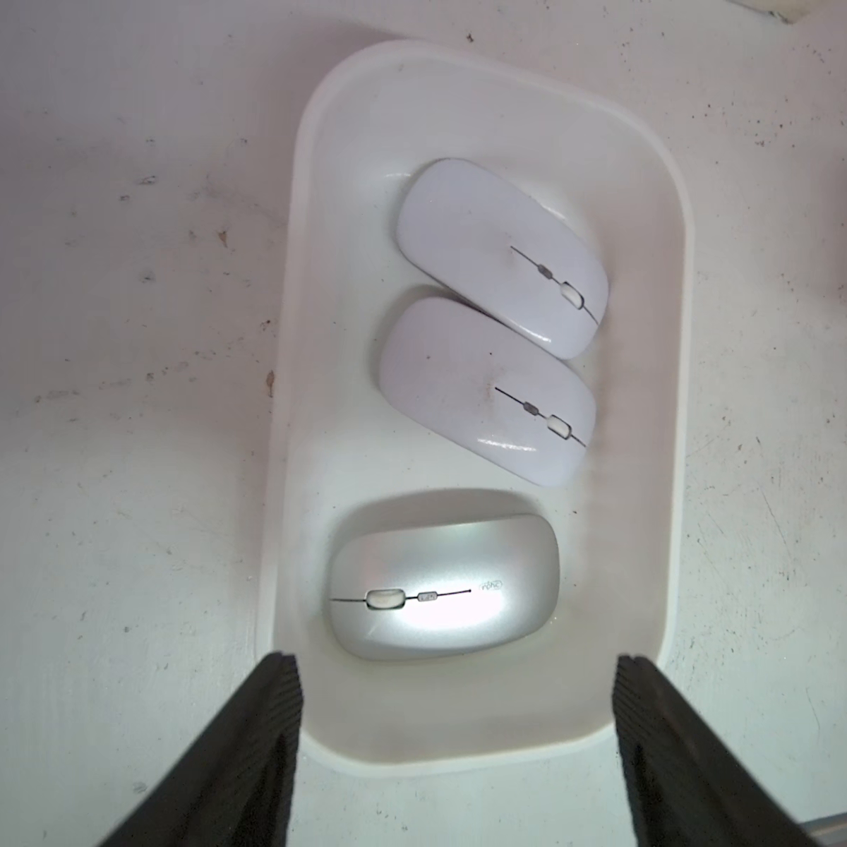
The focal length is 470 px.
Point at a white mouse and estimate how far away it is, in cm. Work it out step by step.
Position in the image: (478, 233)
Endpoints: (410, 190), (603, 316)
Apparent size = √((603 - 410)² + (316 - 190)²) = 230 px
True size ≈ 10.9 cm
Depth = focal length · true size / apparent size = 470 · 10.9 / 230 = 22.3 cm
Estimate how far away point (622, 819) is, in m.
0.262
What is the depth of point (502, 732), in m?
0.183
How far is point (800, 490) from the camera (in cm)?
30.4
